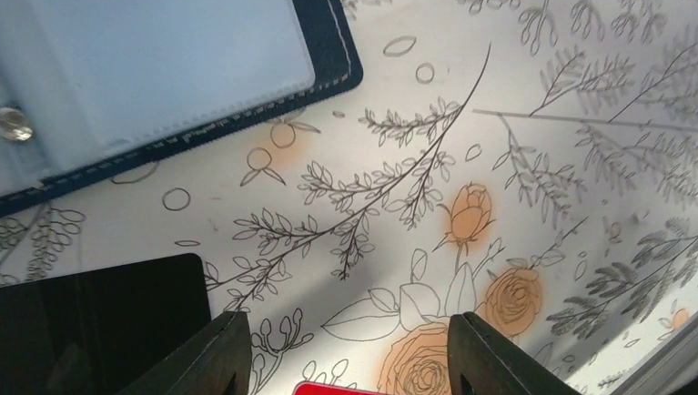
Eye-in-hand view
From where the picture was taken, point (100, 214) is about 0.091 m away.
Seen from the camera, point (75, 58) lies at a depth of 0.077 m.
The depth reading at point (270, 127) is 0.104 m.
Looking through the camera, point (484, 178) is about 0.132 m away.
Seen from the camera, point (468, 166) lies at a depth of 0.129 m.
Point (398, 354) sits 0.127 m from the camera.
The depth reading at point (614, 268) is 0.162 m.
